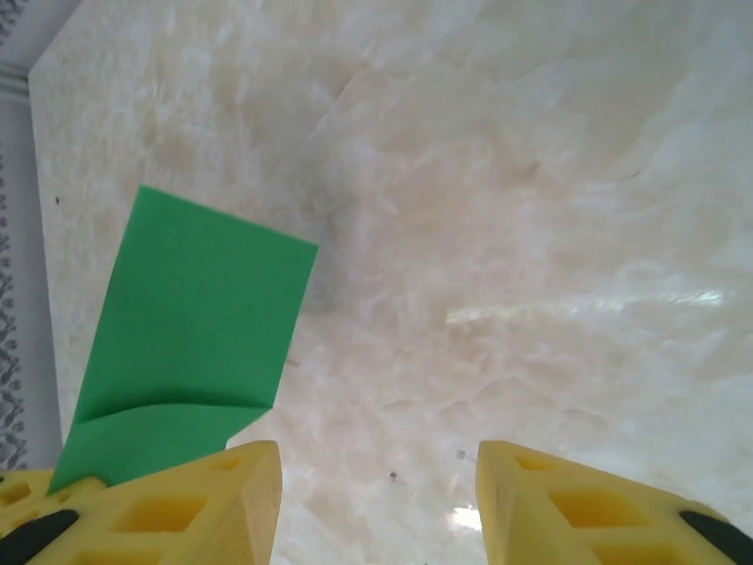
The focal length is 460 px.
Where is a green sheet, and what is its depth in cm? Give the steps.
Location: (207, 287)
Edges: (94, 338), (275, 390)
Size in pixels = sqrt((275 - 94)^2 + (390 - 338)^2) = 188 px
Real size: about 9.0 cm
Depth = focal length * real size / size in pixels = 460 * 9.0 / 188 = 22.0 cm
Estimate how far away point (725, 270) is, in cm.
17.9
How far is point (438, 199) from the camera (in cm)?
25.7
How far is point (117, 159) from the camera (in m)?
0.507
